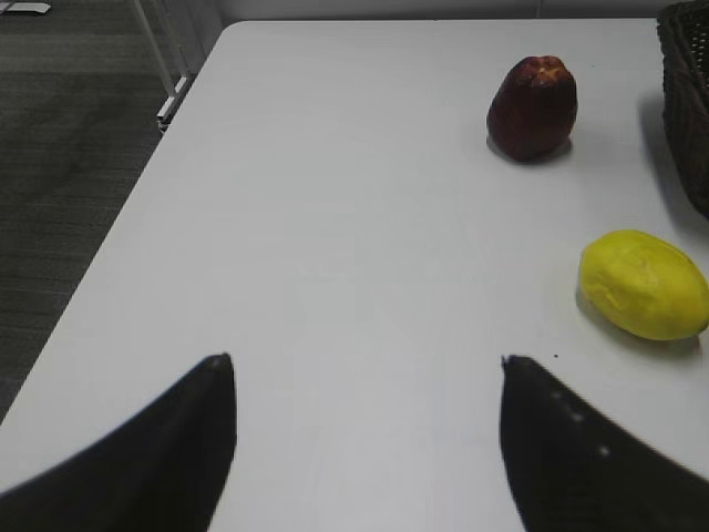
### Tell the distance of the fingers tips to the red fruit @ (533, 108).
447 millimetres

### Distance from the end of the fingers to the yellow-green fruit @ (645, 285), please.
338 millimetres

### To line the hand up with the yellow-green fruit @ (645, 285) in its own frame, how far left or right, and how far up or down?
202 millimetres right; 92 millimetres down

